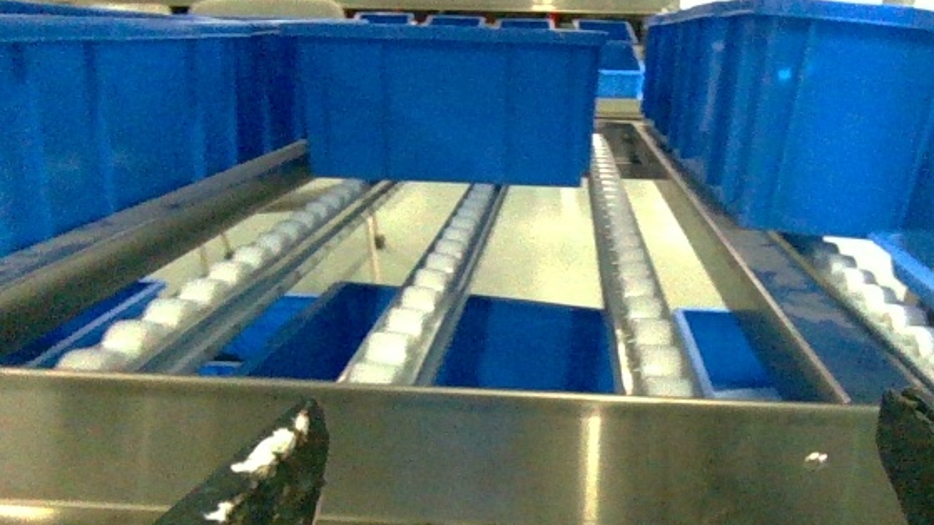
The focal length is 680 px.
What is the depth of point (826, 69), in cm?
47.8
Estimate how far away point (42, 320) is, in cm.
40.8
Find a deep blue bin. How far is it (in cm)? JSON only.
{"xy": [518, 127], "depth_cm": 75.3}
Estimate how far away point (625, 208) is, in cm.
69.9
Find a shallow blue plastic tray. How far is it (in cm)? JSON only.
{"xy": [826, 117], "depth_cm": 49.2}
